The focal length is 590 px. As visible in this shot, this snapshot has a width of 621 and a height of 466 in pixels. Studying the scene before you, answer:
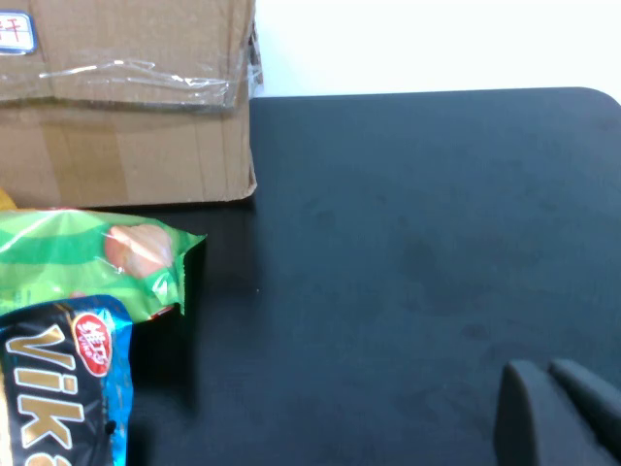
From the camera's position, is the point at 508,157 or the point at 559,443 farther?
the point at 508,157

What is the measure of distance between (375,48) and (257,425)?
17.49 inches

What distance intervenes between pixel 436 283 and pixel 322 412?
0.132 m

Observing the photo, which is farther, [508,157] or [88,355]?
[508,157]

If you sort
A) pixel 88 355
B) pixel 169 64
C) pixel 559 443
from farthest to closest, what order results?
pixel 169 64, pixel 88 355, pixel 559 443

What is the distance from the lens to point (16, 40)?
0.366 meters

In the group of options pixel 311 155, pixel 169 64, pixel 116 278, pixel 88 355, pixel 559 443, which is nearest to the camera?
pixel 559 443

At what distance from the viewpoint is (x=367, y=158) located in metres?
0.528

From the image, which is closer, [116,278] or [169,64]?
[116,278]

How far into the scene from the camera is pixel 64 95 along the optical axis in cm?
39.5

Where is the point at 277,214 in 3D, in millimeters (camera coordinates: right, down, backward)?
(-24, -26, -463)

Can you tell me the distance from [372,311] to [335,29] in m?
0.345

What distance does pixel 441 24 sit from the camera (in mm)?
618

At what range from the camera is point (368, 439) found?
0.316 metres

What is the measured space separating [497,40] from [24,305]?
54.2 centimetres

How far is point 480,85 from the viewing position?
2.200 ft

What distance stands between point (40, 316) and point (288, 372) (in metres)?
0.139

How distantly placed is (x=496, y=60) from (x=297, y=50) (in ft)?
0.725

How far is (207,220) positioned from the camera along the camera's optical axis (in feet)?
1.494

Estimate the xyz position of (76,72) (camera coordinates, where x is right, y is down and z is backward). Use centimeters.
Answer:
(-15.0, -11.3, -38.3)

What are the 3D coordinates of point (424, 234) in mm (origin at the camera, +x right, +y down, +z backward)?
(89, -9, -450)

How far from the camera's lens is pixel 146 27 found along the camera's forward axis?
0.369 meters

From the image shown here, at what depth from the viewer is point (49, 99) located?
39.7 cm
